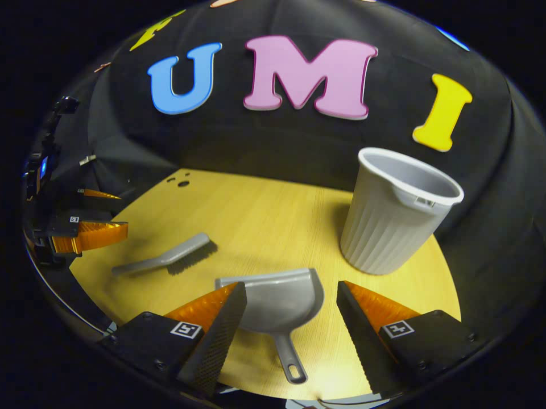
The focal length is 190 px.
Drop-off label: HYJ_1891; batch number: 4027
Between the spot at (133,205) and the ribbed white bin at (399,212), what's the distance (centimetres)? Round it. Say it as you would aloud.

Eighty-two centimetres.

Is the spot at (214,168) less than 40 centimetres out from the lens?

No.

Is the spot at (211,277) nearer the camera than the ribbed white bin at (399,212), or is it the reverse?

The ribbed white bin at (399,212).

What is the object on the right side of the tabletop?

It is a light grey bin with ribbed sides.

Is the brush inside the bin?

No, the brush is lying on the table.

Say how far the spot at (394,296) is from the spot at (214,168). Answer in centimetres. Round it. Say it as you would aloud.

Seventy-four centimetres.

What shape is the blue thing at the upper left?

The letter U

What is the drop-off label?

HYJ_1891

